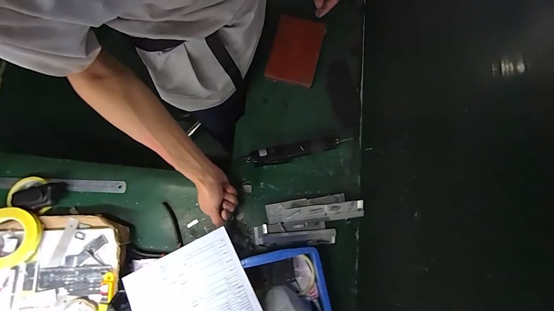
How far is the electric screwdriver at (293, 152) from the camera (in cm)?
59.6
